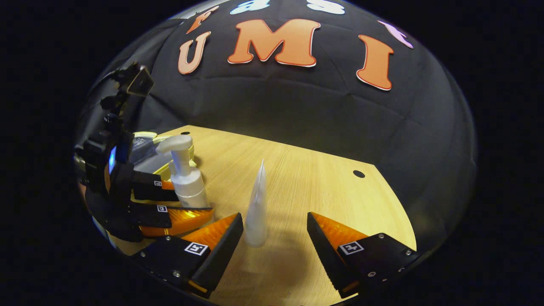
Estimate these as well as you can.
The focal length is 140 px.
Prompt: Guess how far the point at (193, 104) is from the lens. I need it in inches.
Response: Maybe 23.7 inches.

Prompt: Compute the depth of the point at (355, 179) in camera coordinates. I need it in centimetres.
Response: 41.9 centimetres from the camera.

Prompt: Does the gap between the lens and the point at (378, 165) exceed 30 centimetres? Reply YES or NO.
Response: YES.

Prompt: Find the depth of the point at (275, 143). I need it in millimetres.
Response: Somewhere near 605 millimetres.

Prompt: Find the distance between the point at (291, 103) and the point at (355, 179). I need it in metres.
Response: Around 0.398 metres, point to point.

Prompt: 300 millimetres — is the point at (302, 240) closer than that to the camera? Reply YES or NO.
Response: YES.

